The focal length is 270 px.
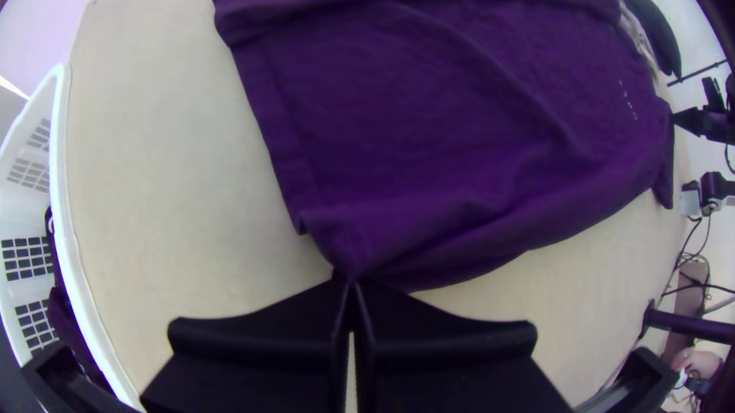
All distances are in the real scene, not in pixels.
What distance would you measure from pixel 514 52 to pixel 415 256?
18.8 centimetres

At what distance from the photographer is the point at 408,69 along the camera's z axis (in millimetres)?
158

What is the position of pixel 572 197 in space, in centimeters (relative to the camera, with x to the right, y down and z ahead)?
(15.4, -0.7, 15.8)

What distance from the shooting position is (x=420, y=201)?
154 millimetres

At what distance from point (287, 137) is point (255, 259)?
7.3 cm

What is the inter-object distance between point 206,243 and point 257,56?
0.408 ft

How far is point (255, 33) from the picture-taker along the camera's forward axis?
0.144 metres

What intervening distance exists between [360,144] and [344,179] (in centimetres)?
2.3

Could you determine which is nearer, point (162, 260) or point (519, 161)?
point (162, 260)

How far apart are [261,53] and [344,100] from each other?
0.067 metres

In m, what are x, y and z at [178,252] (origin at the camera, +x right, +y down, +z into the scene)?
(-0.118, 0.029, 0.137)

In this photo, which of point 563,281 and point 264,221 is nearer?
point 264,221

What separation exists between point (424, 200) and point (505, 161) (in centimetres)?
6.8

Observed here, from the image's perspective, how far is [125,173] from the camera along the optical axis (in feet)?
0.437

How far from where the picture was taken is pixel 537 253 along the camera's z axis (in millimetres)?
173

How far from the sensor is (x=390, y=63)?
0.514ft

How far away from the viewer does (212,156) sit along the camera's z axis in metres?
0.145

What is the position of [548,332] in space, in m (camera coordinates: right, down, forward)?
(0.157, 0.106, 0.173)

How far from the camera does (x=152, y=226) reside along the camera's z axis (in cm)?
13.5

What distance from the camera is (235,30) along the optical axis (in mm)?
140
